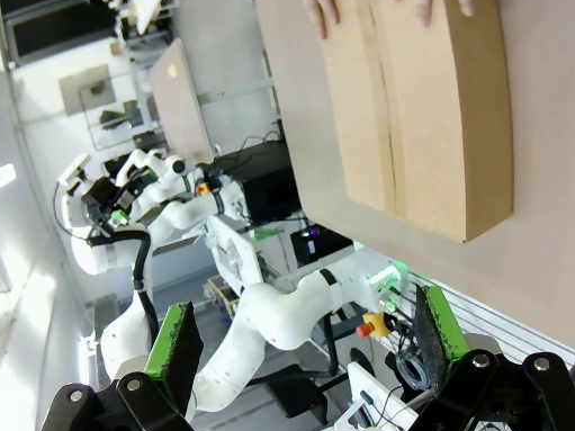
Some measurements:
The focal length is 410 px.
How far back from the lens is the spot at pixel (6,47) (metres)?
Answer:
4.37 meters
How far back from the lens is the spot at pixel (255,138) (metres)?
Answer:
3.48 meters
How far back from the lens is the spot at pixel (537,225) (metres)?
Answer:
0.46 meters
